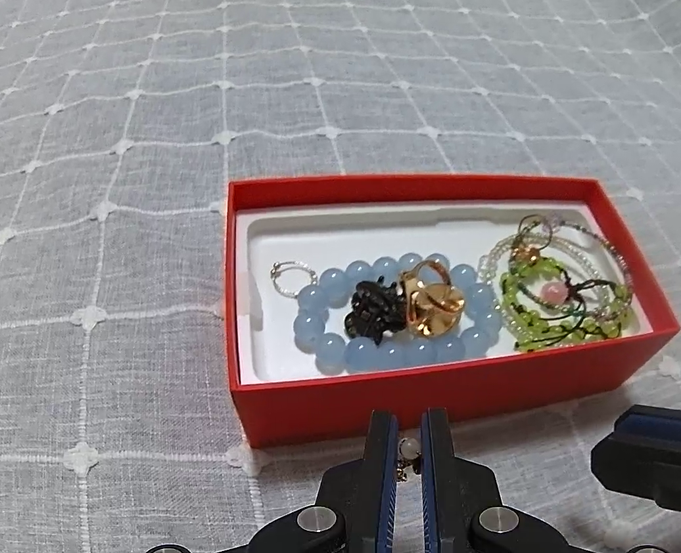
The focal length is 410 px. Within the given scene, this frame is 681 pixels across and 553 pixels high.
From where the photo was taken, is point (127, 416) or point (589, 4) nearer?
point (127, 416)

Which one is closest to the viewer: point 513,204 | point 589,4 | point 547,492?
point 547,492

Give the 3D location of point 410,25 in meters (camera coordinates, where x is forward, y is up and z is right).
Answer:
(0.487, 0.284, 0.070)

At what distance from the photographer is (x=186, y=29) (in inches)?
17.39

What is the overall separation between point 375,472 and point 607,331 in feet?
0.454

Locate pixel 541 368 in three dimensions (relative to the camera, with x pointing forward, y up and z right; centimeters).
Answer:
(16.3, -3.4, 7.3)

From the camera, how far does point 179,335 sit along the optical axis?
213 mm

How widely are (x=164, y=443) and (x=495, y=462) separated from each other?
0.138 m

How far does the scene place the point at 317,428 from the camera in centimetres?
17.5

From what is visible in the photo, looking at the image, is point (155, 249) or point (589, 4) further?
point (589, 4)

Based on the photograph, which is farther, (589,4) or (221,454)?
(589,4)

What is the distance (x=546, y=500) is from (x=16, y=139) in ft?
1.388

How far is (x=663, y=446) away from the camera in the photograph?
0.103 metres

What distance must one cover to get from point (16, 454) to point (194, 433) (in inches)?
3.44

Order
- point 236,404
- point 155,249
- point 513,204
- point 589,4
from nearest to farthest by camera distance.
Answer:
point 236,404 → point 513,204 → point 155,249 → point 589,4

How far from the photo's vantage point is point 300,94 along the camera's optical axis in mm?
353

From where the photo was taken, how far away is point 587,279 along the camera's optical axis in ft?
0.666

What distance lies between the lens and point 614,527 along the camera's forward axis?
0.532 feet

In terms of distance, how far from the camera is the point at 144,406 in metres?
0.189

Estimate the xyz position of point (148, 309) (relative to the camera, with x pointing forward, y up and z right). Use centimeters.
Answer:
(22.1, -1.5, -9.4)

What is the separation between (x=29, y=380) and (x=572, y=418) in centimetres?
25.7

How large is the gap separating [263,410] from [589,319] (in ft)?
0.450

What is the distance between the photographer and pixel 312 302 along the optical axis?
0.181 metres
